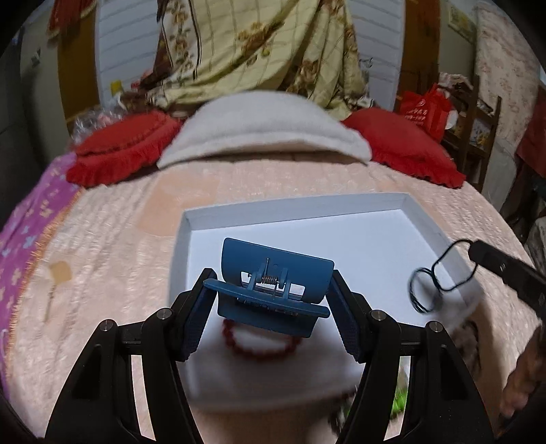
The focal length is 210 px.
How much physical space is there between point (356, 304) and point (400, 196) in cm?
28.2

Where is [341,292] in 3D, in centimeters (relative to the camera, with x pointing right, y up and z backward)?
(3.4, -3.3, -9.2)

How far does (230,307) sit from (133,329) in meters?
0.065

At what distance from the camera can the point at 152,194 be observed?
0.292m

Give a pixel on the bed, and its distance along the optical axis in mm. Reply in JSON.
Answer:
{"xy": [113, 246], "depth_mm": 215}

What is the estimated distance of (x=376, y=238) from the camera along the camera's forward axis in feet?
0.840

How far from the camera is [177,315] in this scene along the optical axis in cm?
7.4

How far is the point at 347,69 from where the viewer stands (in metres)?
0.746

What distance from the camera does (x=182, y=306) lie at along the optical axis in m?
0.080

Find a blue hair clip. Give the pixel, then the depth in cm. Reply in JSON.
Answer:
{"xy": [273, 277], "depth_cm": 10.8}

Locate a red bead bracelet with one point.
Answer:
[263, 348]

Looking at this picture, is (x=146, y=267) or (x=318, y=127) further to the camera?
(x=318, y=127)

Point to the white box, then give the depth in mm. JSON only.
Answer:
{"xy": [423, 219], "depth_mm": 260}

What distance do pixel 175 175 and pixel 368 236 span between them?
1.065 feet

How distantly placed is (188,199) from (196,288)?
0.782 feet

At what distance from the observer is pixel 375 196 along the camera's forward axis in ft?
0.926

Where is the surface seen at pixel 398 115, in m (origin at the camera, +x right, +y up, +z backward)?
(0.400, 0.335, -0.500)

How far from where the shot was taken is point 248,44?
64.4 centimetres

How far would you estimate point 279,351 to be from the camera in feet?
0.501

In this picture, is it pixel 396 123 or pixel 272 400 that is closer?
pixel 272 400

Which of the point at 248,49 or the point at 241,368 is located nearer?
the point at 241,368
